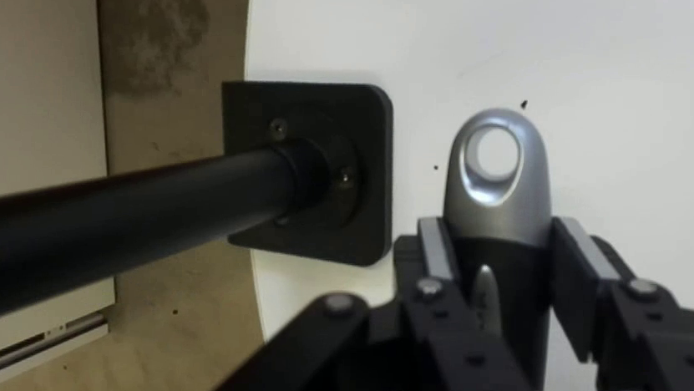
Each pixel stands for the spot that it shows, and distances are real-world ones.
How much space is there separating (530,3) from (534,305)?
0.11 metres

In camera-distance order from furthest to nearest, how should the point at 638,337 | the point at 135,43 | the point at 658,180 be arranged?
the point at 135,43 → the point at 658,180 → the point at 638,337

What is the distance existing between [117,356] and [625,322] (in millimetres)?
1518

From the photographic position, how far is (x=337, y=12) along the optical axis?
25.0 centimetres

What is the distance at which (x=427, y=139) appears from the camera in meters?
0.24

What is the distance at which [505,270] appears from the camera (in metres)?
0.15

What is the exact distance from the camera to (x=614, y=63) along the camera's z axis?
0.664 ft

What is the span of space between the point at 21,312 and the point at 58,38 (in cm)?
55.4

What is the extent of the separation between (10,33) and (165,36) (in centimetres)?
27.4

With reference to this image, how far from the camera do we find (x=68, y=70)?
1.28 metres

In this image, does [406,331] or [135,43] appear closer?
[406,331]

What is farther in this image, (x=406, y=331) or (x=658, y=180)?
(x=658, y=180)

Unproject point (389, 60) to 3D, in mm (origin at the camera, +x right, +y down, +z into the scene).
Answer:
(17, -54, 242)

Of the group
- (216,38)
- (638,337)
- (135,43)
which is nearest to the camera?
(638,337)

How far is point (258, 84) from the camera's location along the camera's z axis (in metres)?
0.27

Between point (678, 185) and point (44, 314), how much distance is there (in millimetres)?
1364

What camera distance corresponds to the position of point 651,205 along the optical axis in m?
0.20

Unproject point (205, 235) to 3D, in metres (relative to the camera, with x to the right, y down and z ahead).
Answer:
(-0.046, 0.013, 0.202)

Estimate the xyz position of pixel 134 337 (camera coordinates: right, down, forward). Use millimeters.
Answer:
(-482, 325, 1430)

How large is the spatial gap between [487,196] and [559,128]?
74 mm

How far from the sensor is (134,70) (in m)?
1.32

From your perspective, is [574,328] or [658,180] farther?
[658,180]

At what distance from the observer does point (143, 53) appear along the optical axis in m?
1.30
